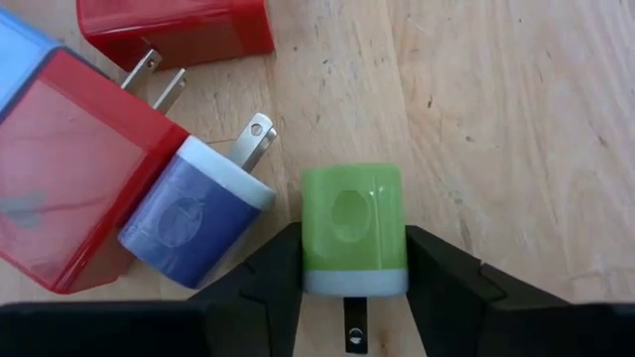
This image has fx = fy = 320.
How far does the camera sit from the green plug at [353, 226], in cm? I'd estimate 8.2 cm.
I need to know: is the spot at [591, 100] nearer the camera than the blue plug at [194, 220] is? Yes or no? no
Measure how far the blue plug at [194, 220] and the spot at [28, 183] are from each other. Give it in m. Roughly 0.045 m in a straight line.
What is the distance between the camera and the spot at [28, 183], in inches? It's roughly 3.2 in from the lens.
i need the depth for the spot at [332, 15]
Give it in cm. Estimated at 11.9 cm.
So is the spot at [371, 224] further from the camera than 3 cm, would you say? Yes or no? yes
